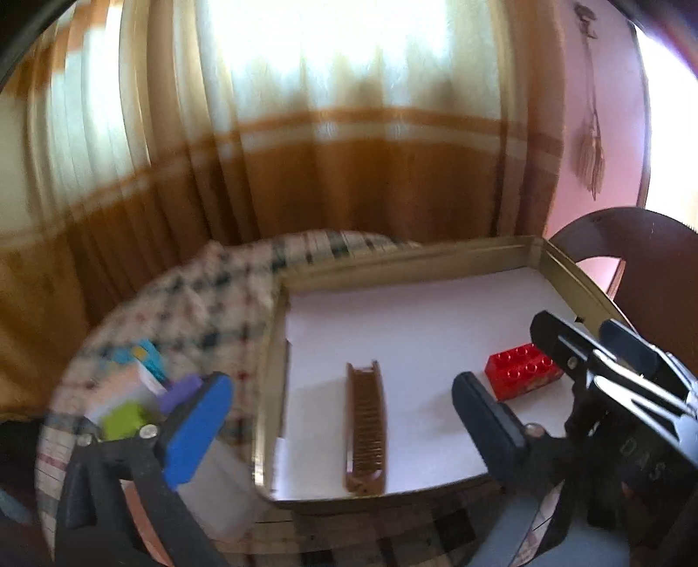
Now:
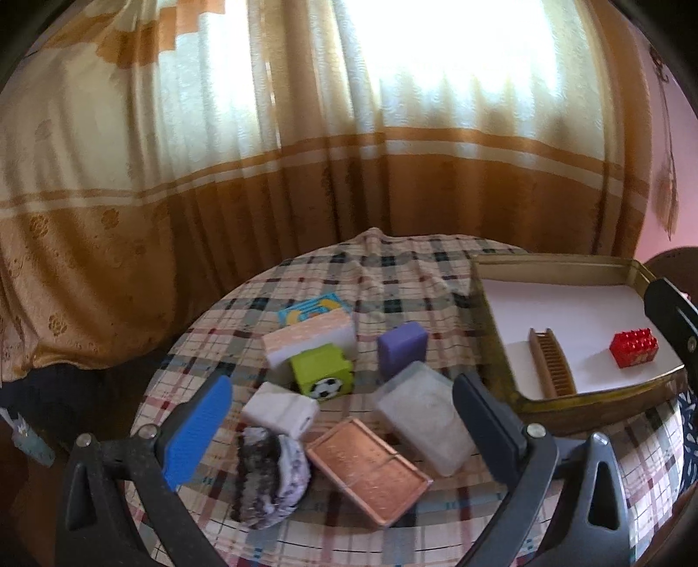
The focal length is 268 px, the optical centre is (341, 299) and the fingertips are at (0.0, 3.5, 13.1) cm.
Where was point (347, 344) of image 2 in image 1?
[144, 399]
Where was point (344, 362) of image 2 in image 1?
[136, 421]
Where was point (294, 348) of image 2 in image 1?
[101, 407]
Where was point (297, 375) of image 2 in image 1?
[106, 435]
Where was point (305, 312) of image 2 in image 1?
[120, 363]
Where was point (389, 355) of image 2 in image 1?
[161, 414]
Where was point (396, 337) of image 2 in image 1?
[176, 391]
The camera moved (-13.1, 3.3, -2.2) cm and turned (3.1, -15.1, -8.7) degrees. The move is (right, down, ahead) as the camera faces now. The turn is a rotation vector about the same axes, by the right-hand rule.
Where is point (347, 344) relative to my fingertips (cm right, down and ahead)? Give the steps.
Match in image 1: (144, 399)
Lens distortion: too large to triangulate
Depth by eye: about 22.3 cm
Right of the camera = (x - centre x) * depth / focal length = (347 - 341) * 22.3 / 268 = 0.5 cm
Down from the camera = (y - centre y) * depth / focal length = (344 - 299) * 22.3 / 268 = 3.7 cm
From the fingertips = (right, down, depth) - fingertips = (0.5, 3.7, 22.3) - (0.0, 3.5, 13.1) = (0.5, 0.2, 9.2) cm
Between the fingers? no
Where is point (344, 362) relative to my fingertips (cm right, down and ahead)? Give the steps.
Match in image 1: (136, 421)
Lens distortion: too large to triangulate
Depth by eye: about 20.0 cm
Right of the camera = (x - centre x) * depth / focal length = (344 - 341) * 20.0 / 268 = 0.2 cm
Down from the camera = (y - centre y) * depth / focal length = (362 - 299) * 20.0 / 268 = 4.7 cm
From the fingertips = (right, down, depth) - fingertips = (0.2, 4.7, 20.0) - (0.0, 3.5, 13.1) = (0.2, 1.2, 6.9) cm
Between the fingers? no
